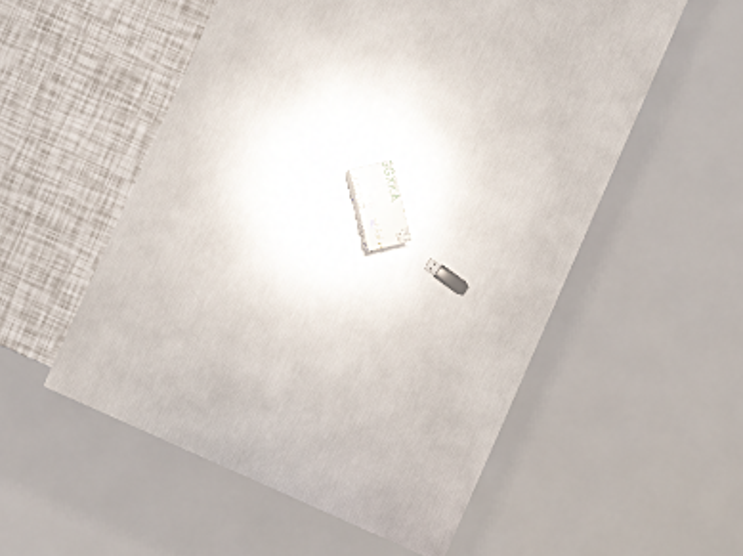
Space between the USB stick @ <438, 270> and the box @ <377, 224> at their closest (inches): 1.3
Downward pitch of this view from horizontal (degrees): 84
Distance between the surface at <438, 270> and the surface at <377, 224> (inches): 4.0
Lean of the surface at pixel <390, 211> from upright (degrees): 90
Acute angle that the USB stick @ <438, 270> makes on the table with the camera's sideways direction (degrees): 36
